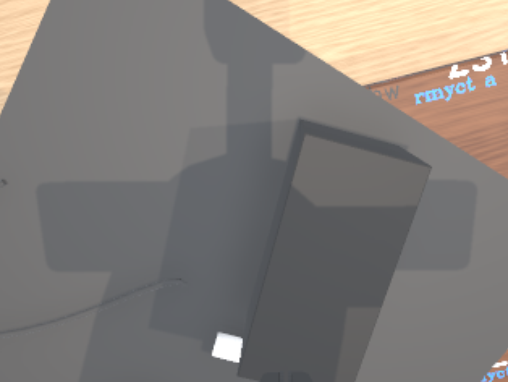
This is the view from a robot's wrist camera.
How far to go forward till I'm level with the box at (330, 256)? Measure in mm. A rough figure will do. Answer: About 129 millimetres.
Operator question: how far should I jog the arm left/right and up/down to center on the spot at pixel (28, 169)? Measure in mm. A rough figure will do. Answer: About 186 millimetres left and 21 millimetres up.
The gripper must shift which way to line up with the box at (330, 256), left or right? Answer: The answer is right.
Is the tool tip left of the plug? Answer: No
please estimate depth for the plug
Measure in mm. A rough figure will do. Answer: 335 millimetres.
If the gripper moves 300 millimetres in the direction it points, is it still short of the spot at pixel (28, 169), or not? Answer: No
